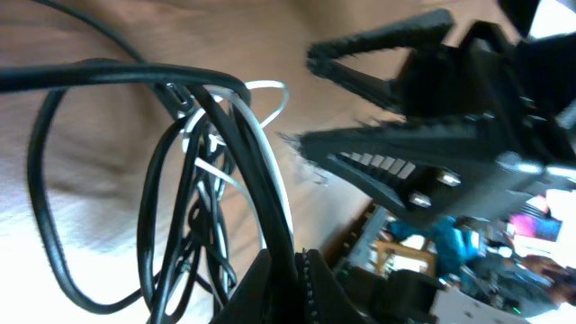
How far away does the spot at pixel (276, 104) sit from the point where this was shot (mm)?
Approx. 344 millimeters.
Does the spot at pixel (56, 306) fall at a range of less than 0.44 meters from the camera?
Yes.
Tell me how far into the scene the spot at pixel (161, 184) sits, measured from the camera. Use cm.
Approx. 24.5 centimeters.
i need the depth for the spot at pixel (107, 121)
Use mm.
Approx. 207 millimeters.
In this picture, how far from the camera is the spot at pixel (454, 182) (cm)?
Approx. 11.5 centimeters.
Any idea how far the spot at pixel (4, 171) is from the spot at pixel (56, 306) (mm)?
Approx. 97 millimeters.
